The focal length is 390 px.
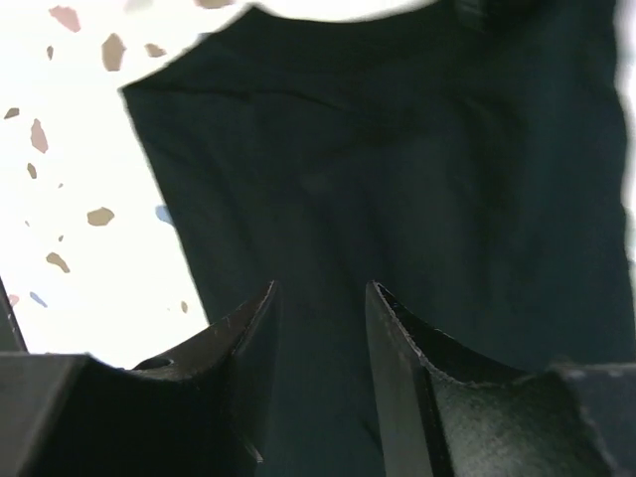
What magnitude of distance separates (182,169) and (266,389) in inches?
6.20

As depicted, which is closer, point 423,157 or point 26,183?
point 423,157

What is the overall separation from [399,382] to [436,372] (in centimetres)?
2.2

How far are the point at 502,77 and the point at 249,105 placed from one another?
131 mm

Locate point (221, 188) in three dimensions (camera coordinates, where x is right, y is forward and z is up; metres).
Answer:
(-0.061, 0.228, 0.033)

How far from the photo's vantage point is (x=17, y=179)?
251 millimetres

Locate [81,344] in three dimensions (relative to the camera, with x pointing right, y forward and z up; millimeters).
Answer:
(-170, 270, -70)

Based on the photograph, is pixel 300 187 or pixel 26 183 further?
pixel 26 183

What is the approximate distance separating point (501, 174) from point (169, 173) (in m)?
0.186

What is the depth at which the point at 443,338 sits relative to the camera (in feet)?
0.302

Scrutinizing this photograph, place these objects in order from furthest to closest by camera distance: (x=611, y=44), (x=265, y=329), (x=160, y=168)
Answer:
(x=160, y=168) > (x=611, y=44) > (x=265, y=329)

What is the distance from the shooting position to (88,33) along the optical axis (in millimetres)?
224

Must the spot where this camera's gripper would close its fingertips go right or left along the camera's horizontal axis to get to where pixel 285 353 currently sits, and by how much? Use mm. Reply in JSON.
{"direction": "left", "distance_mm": 24}

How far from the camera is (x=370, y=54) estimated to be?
7.80 inches

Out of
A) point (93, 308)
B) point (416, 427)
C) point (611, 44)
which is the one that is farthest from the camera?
point (93, 308)

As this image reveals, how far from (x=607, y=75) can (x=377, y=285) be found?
15.8 cm

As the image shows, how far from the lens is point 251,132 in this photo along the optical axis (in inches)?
8.52

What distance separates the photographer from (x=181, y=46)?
0.714 ft

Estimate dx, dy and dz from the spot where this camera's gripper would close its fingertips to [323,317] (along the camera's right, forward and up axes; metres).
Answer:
(0.000, 0.083, -0.025)

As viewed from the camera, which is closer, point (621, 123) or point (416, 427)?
point (416, 427)

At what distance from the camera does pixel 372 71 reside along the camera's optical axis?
0.654 feet

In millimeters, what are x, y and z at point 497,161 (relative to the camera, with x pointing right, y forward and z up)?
(87, 197, 42)

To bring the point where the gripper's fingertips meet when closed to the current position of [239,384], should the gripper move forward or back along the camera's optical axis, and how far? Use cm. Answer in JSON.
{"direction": "back", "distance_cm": 6.7}

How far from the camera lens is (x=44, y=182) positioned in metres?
0.249

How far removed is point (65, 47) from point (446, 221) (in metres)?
0.243

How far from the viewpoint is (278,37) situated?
0.203 metres

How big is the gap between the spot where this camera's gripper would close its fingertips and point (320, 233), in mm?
77
